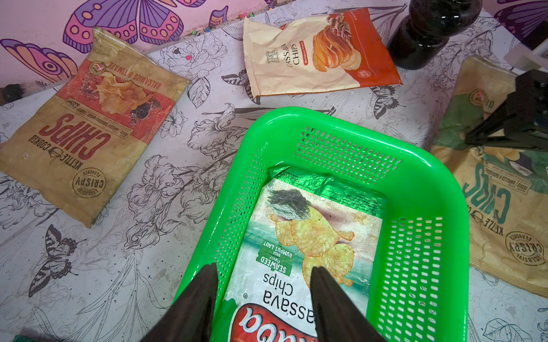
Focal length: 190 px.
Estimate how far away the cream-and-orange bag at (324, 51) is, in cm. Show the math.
Physical size ≈ 27.7 cm
Edges: (244, 58), (384, 46)
Apparent size = √((384 - 244)² + (58 - 46)²) = 141 px
Distance from the camera = focal length × physical size / apparent size = 190 × 27.7 / 141 = 37.3 cm
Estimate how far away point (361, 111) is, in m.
0.36
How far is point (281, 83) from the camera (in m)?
0.34
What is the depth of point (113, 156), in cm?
31.7
